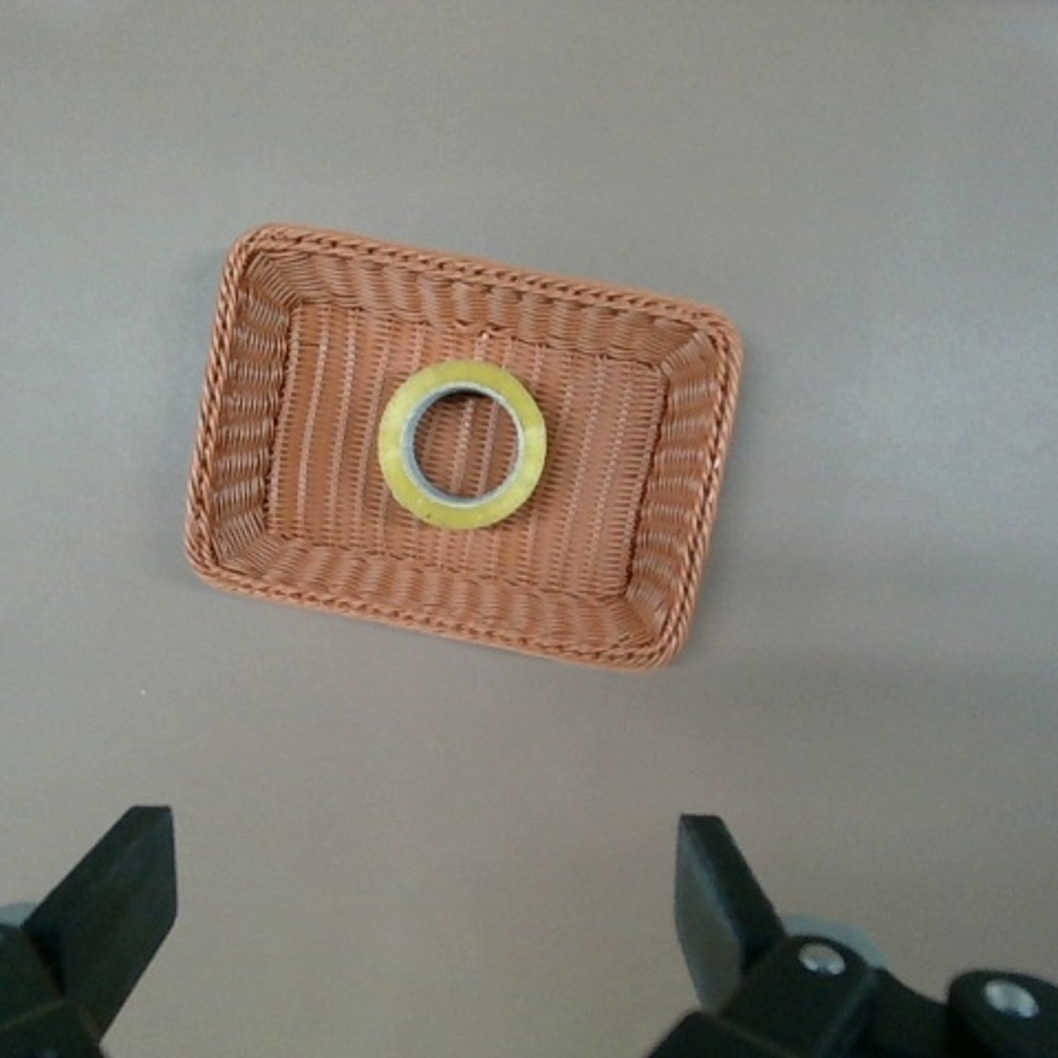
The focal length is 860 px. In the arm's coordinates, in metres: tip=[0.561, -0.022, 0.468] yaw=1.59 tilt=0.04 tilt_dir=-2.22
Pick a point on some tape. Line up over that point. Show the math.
Tape: at (433, 505)
Spot straight below the gripper: (489, 586)
Offset right in the picture ~ -0.037 m
Offset up in the picture ~ 0.060 m
Picture right, in the arm's axes = (cos(yaw), sin(yaw)) = (cos(1.59), sin(1.59)) = (-0.019, 1.000)
Picture up, in the arm's axes = (-sin(yaw), cos(yaw)) = (-1.000, -0.019)
Move = offset right * picture right + offset up * picture up = -0.037 * (-0.019, 1.000) + 0.060 * (-1.000, -0.019) = (-0.059, -0.038) m
Target = tip + move = (0.561, -0.022) + (-0.059, -0.038) = (0.502, -0.060) m
Length of the move = sqrt((-0.059)**2 + (-0.038)**2) = 0.070 m
Already lined up (within 0.02 m)? 0.070 >= 0.02, so no
